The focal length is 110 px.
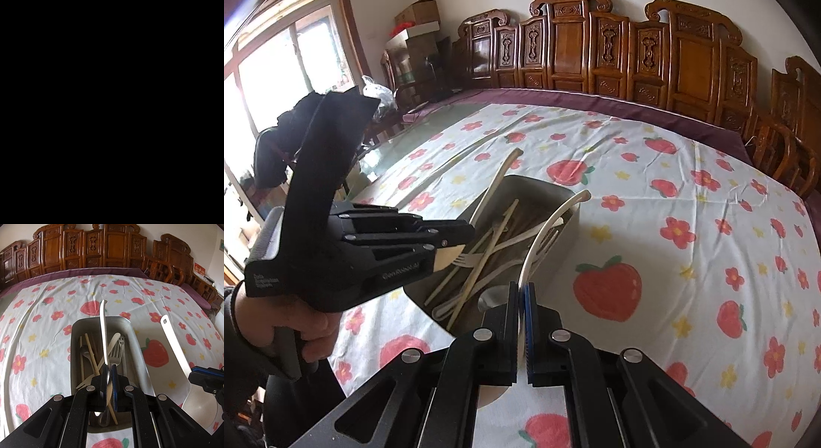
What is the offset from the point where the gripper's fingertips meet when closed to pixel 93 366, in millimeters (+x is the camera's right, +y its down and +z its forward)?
(-32, 17, 65)

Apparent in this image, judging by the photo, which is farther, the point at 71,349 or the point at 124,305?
the point at 124,305

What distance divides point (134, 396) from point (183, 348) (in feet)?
0.895

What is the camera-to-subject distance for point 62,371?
19.4 cm

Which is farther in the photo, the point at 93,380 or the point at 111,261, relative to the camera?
the point at 111,261

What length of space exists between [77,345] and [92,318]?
0.221 ft

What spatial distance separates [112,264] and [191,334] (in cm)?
106.9

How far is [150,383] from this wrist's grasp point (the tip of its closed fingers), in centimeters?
7.1

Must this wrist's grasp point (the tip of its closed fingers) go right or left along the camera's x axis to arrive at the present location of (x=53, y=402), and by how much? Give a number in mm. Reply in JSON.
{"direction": "left", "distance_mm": 39}

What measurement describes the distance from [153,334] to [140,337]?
0.145 feet

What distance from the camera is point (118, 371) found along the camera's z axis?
207 millimetres

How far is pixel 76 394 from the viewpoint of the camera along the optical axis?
0.067 m

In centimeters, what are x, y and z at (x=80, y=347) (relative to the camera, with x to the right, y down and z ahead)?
(-6.8, 2.5, 22.5)

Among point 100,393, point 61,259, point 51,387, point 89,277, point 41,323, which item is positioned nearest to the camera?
point 100,393

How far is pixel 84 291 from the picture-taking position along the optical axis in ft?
1.278

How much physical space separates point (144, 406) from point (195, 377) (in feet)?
0.254

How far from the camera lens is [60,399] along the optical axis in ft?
0.198

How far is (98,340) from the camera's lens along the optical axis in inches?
9.74

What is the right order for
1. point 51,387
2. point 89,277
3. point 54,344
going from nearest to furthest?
point 51,387
point 54,344
point 89,277

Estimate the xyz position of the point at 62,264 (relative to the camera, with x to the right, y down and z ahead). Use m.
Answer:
(-0.538, -0.794, 0.874)

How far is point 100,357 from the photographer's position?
0.222 metres

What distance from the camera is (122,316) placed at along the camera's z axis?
311 mm

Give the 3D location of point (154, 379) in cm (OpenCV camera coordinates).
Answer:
(9.1, 9.3, 20.1)

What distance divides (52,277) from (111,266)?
62.5 cm

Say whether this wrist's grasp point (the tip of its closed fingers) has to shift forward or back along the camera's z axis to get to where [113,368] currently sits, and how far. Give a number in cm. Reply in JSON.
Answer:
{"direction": "back", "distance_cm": 1.8}

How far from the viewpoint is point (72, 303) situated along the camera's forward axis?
1.097ft

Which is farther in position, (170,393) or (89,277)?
(89,277)
